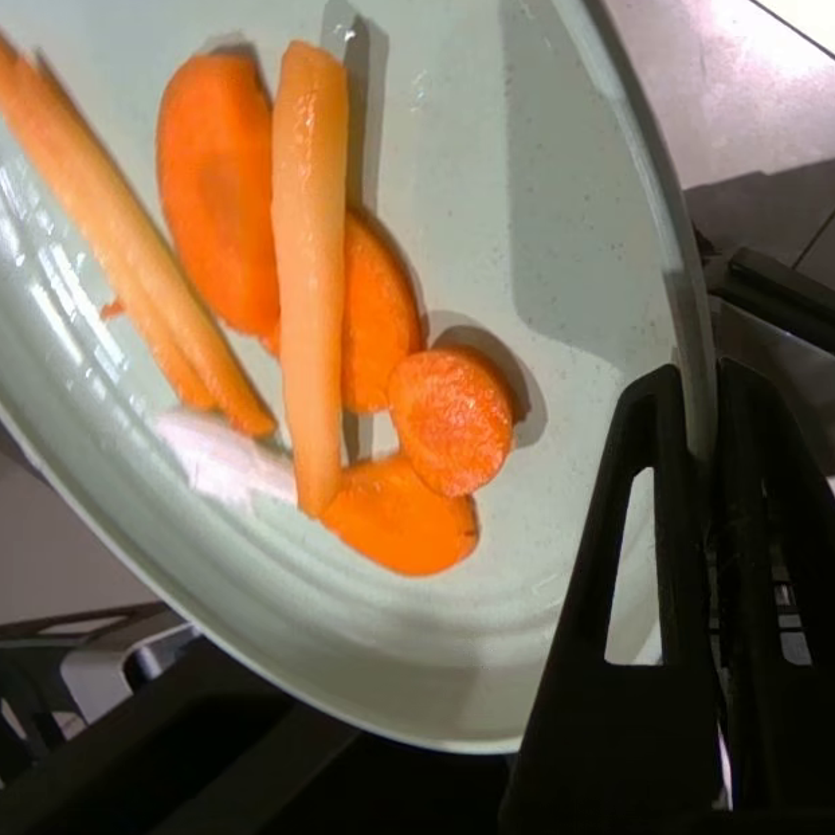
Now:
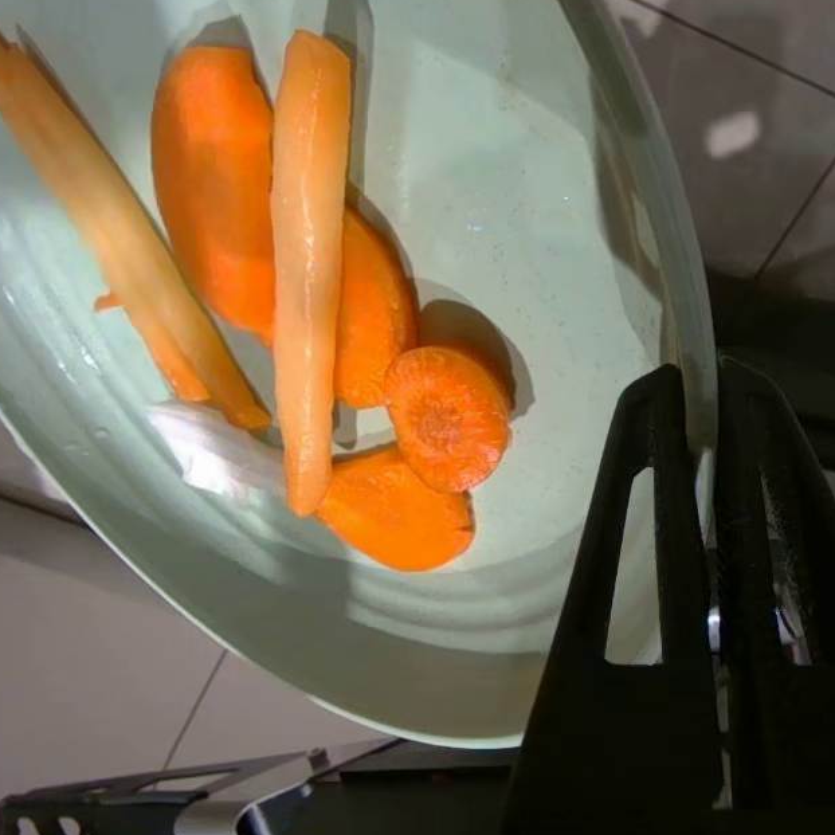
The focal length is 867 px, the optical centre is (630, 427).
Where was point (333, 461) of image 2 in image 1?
moved
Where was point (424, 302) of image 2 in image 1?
moved
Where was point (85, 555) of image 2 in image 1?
hidden
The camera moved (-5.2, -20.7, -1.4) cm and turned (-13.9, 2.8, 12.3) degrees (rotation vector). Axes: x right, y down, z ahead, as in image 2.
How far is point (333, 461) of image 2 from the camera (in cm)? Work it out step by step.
Same point in image 1: it moved, so can't triangulate
Estimated depth ~ 16.9 cm
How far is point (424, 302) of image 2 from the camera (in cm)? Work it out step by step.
Same point in image 1: it moved, so can't triangulate
Estimated depth ~ 15.2 cm
